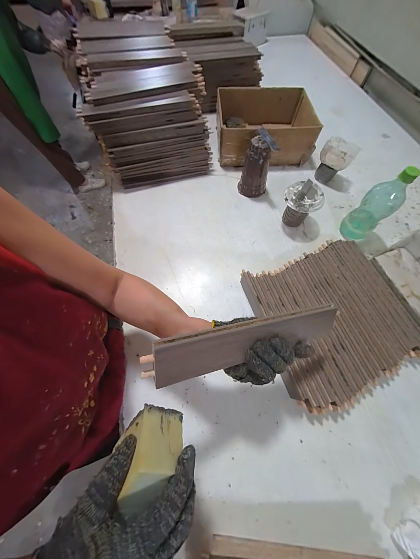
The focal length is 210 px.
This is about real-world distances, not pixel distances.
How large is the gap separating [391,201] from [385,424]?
0.504 metres

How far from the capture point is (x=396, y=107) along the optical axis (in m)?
0.980

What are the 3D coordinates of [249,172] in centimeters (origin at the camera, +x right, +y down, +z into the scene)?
(12.0, -32.6, 63.1)

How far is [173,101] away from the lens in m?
0.568

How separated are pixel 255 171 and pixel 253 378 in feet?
1.900

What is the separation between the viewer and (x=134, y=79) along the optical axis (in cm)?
57.2

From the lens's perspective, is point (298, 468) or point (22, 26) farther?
point (22, 26)

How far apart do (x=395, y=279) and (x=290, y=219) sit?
299mm

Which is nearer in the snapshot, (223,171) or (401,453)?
(401,453)

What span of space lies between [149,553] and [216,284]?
0.447m

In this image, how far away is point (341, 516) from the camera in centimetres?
36.7

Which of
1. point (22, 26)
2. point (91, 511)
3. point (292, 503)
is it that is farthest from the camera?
point (22, 26)

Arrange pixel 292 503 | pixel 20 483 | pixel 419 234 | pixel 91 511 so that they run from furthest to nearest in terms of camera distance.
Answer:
1. pixel 419 234
2. pixel 292 503
3. pixel 20 483
4. pixel 91 511

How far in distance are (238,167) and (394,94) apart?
0.891 metres

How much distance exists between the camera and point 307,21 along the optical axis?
1269 millimetres

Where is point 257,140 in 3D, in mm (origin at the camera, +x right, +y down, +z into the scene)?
(130, -379, 566)

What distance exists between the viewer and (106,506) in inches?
6.98

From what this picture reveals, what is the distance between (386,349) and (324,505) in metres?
0.316

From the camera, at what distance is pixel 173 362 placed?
0.744 ft

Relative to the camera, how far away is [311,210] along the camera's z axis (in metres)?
0.559

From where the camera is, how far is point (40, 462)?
218 millimetres

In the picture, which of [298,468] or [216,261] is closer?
[298,468]

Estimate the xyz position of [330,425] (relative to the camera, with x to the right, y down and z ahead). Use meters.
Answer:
(0.246, 0.300, 0.425)
